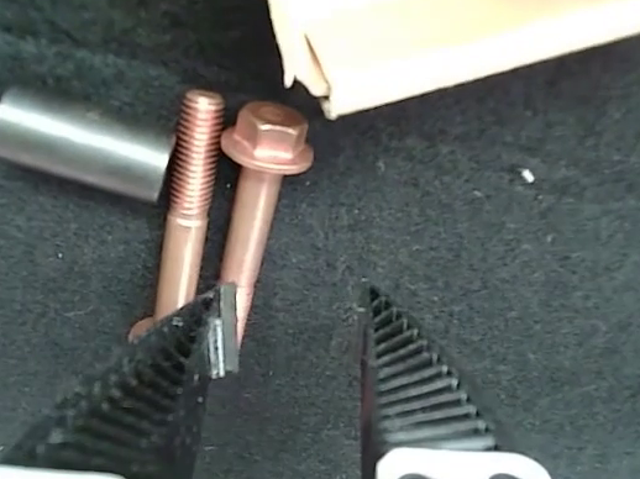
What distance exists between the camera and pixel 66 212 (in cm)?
13.0

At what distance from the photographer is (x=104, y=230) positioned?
13.3 centimetres

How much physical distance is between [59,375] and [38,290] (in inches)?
1.09

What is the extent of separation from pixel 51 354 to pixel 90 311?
1.9 cm

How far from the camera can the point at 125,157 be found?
11.6 centimetres

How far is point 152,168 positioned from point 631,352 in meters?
0.14

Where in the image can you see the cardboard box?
[452, 40]

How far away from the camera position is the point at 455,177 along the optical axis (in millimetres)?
132

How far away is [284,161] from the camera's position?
0.12 m

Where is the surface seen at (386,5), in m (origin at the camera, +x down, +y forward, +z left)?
(-0.047, 0.114, -0.013)

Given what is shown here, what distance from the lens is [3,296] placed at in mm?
139

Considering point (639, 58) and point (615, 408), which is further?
point (615, 408)

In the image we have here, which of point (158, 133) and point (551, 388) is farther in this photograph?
point (551, 388)

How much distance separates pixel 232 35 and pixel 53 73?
0.04 m

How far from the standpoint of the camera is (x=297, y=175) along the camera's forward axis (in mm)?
132

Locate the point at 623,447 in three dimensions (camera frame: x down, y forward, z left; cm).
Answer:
(6.2, 17.7, -9.1)

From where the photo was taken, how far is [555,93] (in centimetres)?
12.6

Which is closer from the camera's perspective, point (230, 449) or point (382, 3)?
point (382, 3)

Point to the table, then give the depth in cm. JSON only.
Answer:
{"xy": [539, 311], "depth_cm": 15.1}

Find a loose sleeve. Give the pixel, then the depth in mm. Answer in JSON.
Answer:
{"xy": [83, 143], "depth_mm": 114}
